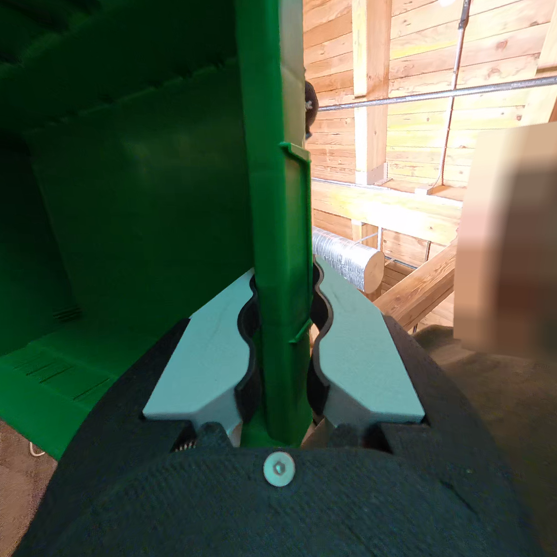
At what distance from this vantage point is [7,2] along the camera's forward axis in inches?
4.48

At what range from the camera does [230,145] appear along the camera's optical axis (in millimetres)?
158

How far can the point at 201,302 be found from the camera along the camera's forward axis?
0.20 meters

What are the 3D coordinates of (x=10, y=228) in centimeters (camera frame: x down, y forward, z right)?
(-4.1, 22.6, -22.4)

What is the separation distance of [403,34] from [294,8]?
2789mm

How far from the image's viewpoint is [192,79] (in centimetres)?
15.3

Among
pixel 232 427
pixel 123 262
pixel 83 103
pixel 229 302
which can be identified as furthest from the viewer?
pixel 123 262

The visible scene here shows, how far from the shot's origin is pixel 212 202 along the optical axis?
6.79 inches

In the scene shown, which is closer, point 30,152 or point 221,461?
point 221,461

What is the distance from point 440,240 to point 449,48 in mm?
1322

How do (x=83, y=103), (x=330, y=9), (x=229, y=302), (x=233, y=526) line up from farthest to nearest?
(x=330, y=9), (x=83, y=103), (x=229, y=302), (x=233, y=526)

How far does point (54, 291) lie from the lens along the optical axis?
25.2cm

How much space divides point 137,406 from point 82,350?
207 mm

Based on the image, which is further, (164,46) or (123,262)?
(123,262)

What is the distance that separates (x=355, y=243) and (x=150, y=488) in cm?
268.7

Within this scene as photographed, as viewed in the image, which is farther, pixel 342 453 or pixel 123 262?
pixel 123 262

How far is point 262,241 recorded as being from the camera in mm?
108

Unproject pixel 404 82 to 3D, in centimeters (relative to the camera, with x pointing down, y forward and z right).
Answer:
(-159.0, 220.3, 102.5)

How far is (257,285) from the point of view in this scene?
114 millimetres

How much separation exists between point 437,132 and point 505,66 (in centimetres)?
50.7

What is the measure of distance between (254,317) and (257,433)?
7.3 cm

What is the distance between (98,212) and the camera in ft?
0.71

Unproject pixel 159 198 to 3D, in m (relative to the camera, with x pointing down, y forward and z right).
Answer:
(-0.055, 0.189, -0.084)
